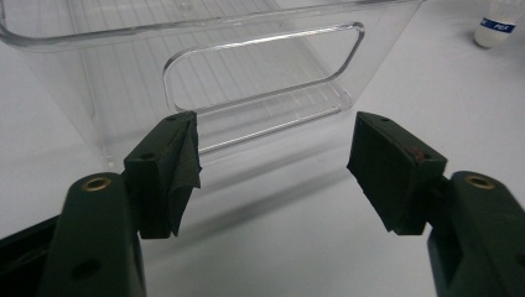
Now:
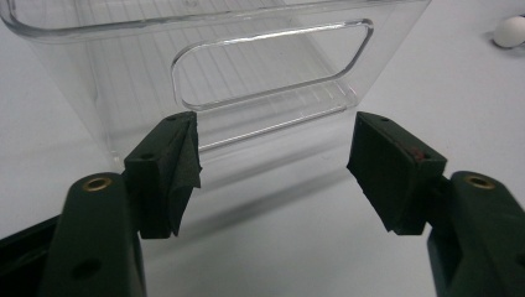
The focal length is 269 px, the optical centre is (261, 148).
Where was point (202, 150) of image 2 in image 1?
[199, 152]
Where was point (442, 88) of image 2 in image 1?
[435, 88]
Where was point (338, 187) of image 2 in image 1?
[334, 188]
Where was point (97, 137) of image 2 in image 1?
[92, 143]
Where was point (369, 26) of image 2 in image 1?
[360, 29]
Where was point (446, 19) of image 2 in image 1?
[437, 20]
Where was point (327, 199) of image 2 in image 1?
[323, 201]
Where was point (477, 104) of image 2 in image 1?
[470, 104]
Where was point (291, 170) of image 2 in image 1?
[287, 172]
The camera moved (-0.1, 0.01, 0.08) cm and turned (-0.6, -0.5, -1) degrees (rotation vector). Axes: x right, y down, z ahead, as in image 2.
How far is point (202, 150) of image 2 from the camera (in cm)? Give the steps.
Match in image 1: (199, 152)
Lens distortion: small
With the camera's turn undone = (199, 152) rotated by (0.6, 0.5, 1) degrees = (201, 148)
Disparity in y = 148 − 150 = -2 px, too small to triangulate
Depth ≈ 14.2 cm
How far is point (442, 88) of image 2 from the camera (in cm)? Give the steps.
Match in image 1: (435, 88)
Lens distortion: small
With the camera's turn undone = (435, 88) rotated by (0.6, 0.5, 1) degrees = (440, 88)
Disparity in x = 440 − 442 = -2 px, too small to triangulate
Depth ≈ 20.7 cm
